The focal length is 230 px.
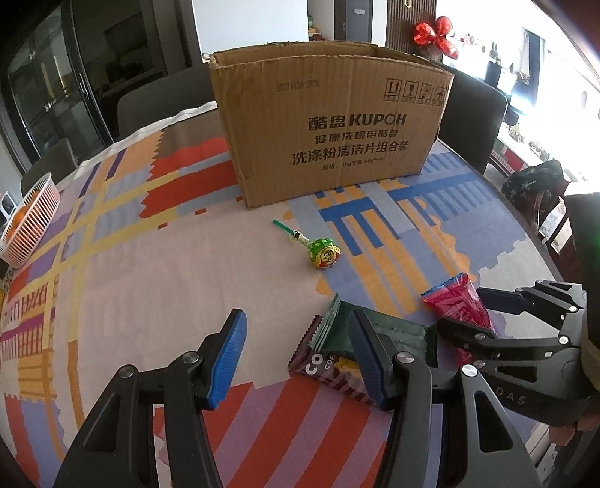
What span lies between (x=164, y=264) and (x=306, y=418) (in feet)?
0.629

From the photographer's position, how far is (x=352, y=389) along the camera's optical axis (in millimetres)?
134

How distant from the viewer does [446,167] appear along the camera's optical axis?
0.917 feet

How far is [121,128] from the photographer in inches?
18.89

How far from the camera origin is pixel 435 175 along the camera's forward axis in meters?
0.267

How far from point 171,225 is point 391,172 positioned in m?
0.266

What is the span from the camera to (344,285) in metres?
0.187

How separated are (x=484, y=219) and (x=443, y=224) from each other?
3.12 inches

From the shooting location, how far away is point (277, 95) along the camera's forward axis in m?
0.140

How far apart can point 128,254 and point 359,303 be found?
253 millimetres

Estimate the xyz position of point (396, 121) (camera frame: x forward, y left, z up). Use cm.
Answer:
(18.4, -9.8, 13.2)

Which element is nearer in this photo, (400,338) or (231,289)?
(400,338)

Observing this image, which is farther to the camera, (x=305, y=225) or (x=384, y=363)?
(x=305, y=225)

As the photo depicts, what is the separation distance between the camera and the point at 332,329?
0.152 meters

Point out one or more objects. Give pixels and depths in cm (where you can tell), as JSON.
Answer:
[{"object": "dark striped packet", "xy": [330, 377], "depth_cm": 14.1}, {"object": "patterned cloth", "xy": [150, 262], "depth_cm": 20.8}, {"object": "white wire basket", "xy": [32, 221]}, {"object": "red snack packet", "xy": [459, 304], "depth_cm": 15.4}, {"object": "green lollipop", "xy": [323, 252], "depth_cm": 17.9}, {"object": "open cardboard box", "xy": [330, 124], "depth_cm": 17.4}]

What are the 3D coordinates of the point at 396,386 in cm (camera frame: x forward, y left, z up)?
(6.4, -3.4, -4.5)

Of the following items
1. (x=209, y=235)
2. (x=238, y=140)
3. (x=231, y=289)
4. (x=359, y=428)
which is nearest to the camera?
(x=359, y=428)

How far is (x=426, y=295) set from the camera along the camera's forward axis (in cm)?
17.1
